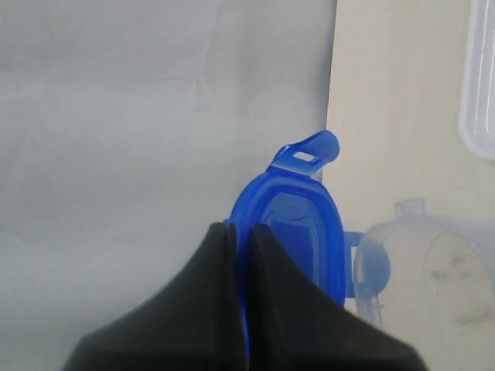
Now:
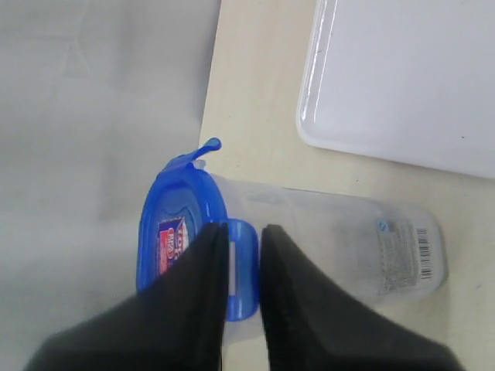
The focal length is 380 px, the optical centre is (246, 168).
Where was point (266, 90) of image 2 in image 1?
[408, 100]
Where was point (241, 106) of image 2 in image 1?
[375, 119]
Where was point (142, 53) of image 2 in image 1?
[261, 78]
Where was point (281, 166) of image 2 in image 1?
[441, 184]
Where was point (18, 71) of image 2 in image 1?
[155, 112]
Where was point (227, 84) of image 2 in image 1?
[353, 97]
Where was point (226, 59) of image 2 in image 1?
[348, 71]
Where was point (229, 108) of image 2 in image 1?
[358, 123]
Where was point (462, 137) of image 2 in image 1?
out of view
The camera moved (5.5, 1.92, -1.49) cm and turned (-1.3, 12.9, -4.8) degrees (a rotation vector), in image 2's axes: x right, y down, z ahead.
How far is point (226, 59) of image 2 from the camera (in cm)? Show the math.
Same point in image 1: (348, 71)
Lens distortion: small
With the camera's turn undone = (348, 71) rotated by (1.3, -12.9, 4.8) degrees = (268, 71)
Shift in x = 268 - 226 = 42 px
Pixels from centre = 268 - 246 = 22 px
Depth = (focal length * move right - pixels from centre * move ahead) / shift = (380 * 5.5 - 22 * (-1.49)) / 42 = (2090 - (-32.78)) / 42 = 2122.78 / 42 = 50.5 cm
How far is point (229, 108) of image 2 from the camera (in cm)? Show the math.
Same point in image 1: (358, 123)
Lens distortion: small
With the camera's turn undone = (358, 123) rotated by (1.3, -12.9, 4.8) degrees = (273, 122)
Shift in x = 273 - 229 = 44 px
Pixels from centre = 273 - 246 = 27 px
Depth = (focal length * move right - pixels from centre * move ahead) / shift = (380 * 5.5 - 27 * (-1.49)) / 44 = (2090 - (-40.23)) / 44 = 2130.23 / 44 = 48.4 cm
